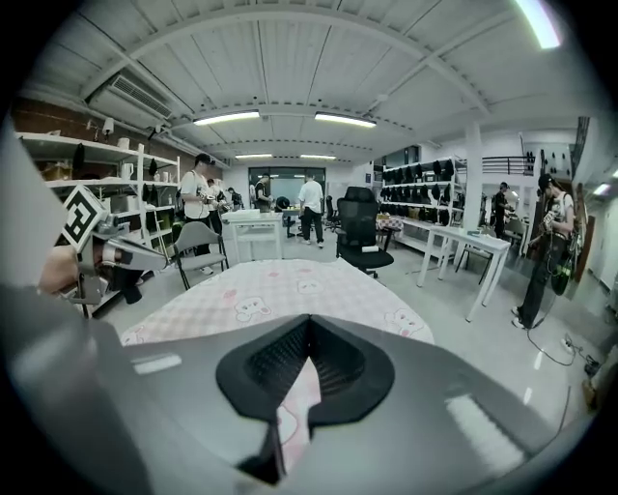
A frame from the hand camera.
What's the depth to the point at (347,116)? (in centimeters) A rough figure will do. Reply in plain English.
The point at (347,116) is at a depth of 208 centimeters.

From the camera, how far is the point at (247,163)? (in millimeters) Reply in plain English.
The camera is separated from the point at (247,163) by 4878 millimeters.

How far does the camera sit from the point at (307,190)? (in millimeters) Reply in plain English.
Measured from the camera, the point at (307,190) is 2998 millimeters away.

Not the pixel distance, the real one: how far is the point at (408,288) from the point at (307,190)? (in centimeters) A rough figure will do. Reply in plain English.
Going straight from the point at (408,288) to the point at (307,190) covers 255 centimeters.

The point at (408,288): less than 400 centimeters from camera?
Yes

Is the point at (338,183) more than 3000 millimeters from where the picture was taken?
Yes

